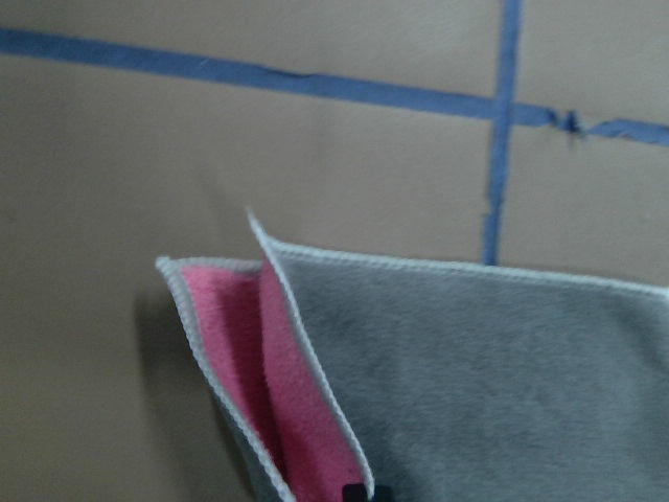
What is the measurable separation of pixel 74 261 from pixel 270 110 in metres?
0.11

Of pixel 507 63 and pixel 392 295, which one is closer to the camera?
pixel 392 295

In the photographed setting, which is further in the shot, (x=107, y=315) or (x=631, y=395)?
(x=631, y=395)

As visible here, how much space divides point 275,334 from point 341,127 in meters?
0.10

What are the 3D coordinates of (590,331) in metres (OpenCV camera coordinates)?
(0.125, 0.038, 0.238)

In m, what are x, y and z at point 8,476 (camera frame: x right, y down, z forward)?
(-0.133, 0.090, 0.196)

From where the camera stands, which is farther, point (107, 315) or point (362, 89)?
point (362, 89)

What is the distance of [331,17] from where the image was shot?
0.745ft

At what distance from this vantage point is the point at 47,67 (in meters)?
0.20

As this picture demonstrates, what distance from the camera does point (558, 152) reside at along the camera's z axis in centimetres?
24.5

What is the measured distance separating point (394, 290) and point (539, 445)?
96 millimetres

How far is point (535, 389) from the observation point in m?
0.23

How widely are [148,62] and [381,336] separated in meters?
0.16

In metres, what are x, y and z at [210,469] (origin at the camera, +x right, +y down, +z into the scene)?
(-0.053, 0.092, 0.208)

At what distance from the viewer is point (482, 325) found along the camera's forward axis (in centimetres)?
22.8

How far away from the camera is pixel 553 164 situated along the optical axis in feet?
0.80

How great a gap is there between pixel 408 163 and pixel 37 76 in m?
0.17

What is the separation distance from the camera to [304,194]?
222mm

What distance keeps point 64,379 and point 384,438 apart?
0.443 feet

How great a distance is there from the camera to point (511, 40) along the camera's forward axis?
0.797ft

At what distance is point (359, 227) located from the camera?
0.23 m
